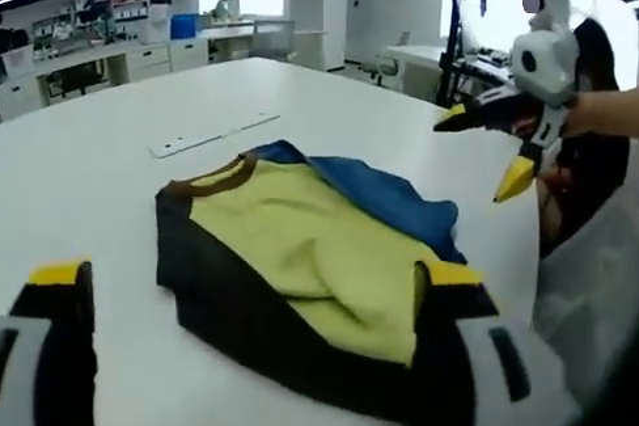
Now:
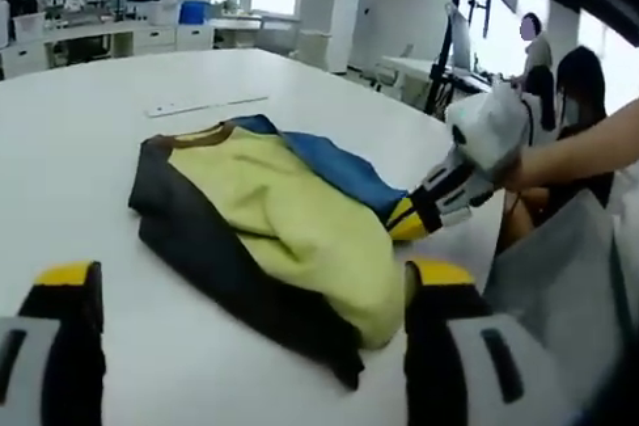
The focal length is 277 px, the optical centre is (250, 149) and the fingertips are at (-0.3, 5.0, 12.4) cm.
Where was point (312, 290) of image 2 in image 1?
[386, 358]
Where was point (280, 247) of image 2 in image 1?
[339, 308]
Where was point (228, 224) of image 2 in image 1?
[276, 292]
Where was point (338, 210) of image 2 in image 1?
[392, 251]
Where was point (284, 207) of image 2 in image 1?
[335, 260]
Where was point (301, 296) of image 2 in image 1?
[372, 363]
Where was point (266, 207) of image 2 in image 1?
[316, 265]
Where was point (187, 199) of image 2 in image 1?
[222, 266]
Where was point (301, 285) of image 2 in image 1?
[373, 352]
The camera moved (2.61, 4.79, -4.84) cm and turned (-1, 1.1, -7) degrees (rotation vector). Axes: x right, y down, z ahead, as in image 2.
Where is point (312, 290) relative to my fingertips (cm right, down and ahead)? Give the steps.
In image 1: (386, 358)
Lens distortion: too large to triangulate
Depth ≈ 18.8 cm
Right of the camera ≈ 4.7 cm
Down from the camera ≈ 10.8 cm
From the fingertips = (right, down, depth) - fingertips = (4.7, 10.8, 18.8) - (-0.3, 5.0, 12.4) = (5.0, 5.8, 6.4) cm
Between the fingers? no
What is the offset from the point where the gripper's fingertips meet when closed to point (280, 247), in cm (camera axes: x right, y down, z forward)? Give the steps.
In image 1: (339, 308)
Lens distortion: too large to triangulate
Depth ≈ 24.8 cm
Right of the camera ≈ 2.9 cm
Down from the camera ≈ 9.2 cm
From the fingertips = (right, down, depth) - fingertips = (2.9, 9.2, 24.8) - (-0.3, 5.0, 12.4) = (3.2, 4.2, 12.4) cm
Between the fingers? no
